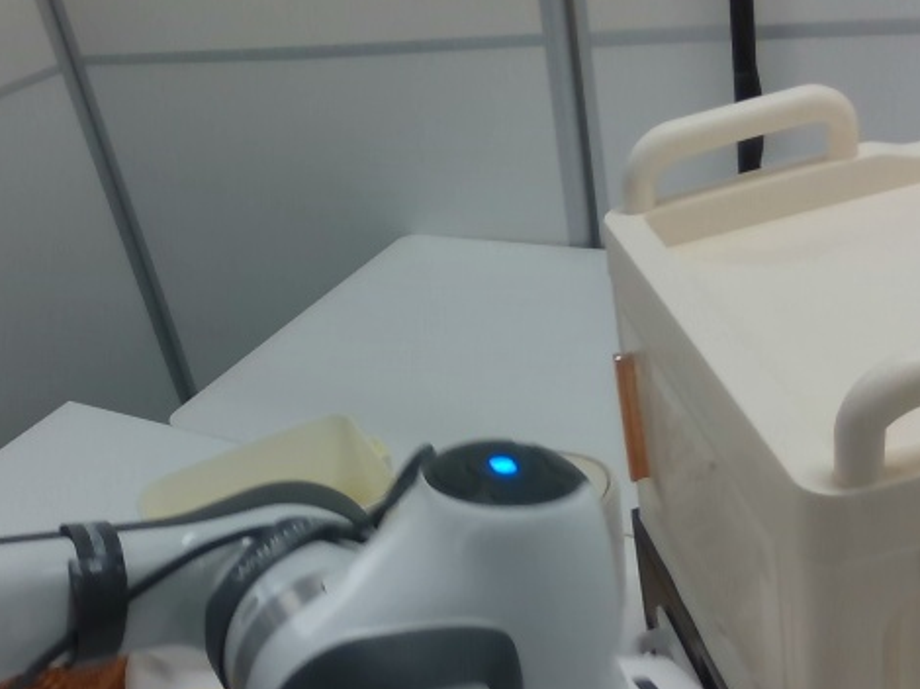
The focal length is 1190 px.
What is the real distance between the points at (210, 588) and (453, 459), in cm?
13.2
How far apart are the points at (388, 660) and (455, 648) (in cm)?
2.8
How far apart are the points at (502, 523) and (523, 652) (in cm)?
6.0
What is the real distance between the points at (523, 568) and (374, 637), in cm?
6.7
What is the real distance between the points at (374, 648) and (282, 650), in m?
0.039
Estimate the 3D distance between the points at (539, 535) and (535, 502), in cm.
1.4
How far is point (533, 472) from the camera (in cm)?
50.0
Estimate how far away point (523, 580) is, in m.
0.484
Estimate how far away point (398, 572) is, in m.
0.485
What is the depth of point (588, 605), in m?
0.499
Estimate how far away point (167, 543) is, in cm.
55.7
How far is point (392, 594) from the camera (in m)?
0.481
